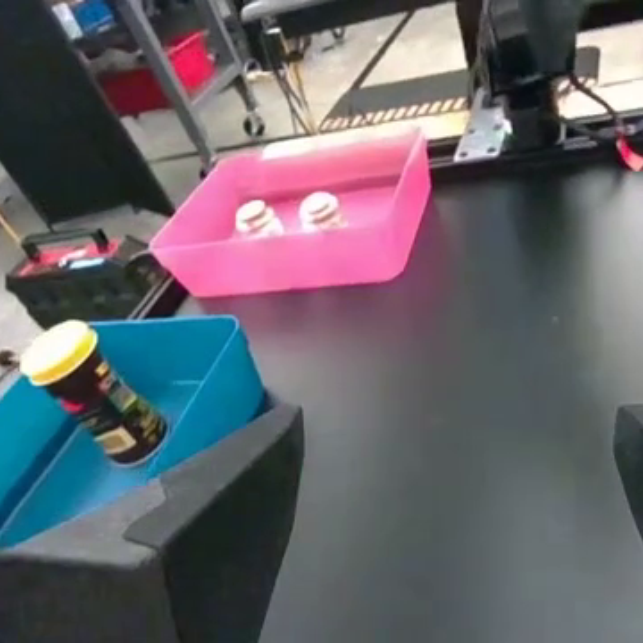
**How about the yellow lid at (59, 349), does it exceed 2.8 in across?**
No.

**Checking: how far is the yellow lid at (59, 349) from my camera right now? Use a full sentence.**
Measured from the camera, the yellow lid at (59, 349) is 38.4 cm away.

